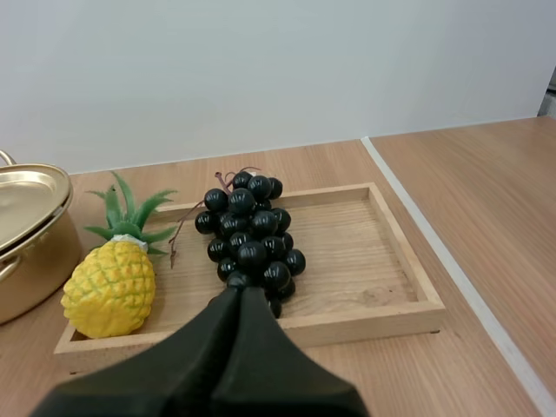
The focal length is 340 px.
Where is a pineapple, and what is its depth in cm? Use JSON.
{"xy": [109, 291], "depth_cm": 21.2}
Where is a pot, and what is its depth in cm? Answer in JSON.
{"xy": [39, 241], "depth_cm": 26.5}
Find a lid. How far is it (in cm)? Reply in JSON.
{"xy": [33, 190], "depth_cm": 31.0}
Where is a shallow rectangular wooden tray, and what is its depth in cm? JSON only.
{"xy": [366, 287], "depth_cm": 26.0}
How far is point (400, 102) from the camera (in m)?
0.46
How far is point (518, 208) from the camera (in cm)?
32.7
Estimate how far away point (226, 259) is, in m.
0.26
